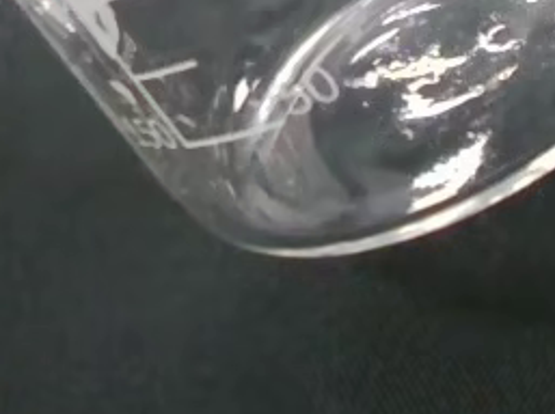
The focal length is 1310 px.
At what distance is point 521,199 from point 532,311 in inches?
0.71

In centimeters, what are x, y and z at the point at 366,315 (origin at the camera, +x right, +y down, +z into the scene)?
(1.0, 1.3, 15.8)

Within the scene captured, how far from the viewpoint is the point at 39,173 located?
0.656 ft

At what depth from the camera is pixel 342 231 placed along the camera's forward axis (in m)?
0.17

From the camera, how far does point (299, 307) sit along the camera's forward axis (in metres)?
0.16

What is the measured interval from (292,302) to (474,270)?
22 mm

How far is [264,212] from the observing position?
17.0cm

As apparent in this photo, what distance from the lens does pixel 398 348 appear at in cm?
15.3

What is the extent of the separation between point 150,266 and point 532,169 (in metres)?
0.05

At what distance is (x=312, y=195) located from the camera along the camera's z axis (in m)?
0.17

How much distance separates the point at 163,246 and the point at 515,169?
0.156 ft

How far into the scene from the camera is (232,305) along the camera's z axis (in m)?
0.17

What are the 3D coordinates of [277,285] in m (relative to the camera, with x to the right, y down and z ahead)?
(0.000, 0.010, 0.166)

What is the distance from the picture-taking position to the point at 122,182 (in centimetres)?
19.2

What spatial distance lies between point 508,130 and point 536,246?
1.8cm

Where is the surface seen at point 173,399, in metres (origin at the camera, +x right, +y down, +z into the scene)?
(-0.012, 0.023, 0.159)

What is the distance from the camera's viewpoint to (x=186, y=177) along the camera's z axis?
0.17 meters
